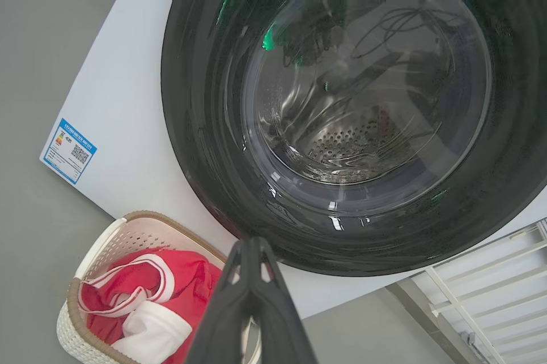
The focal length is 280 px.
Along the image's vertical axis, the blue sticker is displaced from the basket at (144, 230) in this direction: up.
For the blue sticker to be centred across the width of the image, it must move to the right.
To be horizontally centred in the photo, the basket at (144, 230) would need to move right.
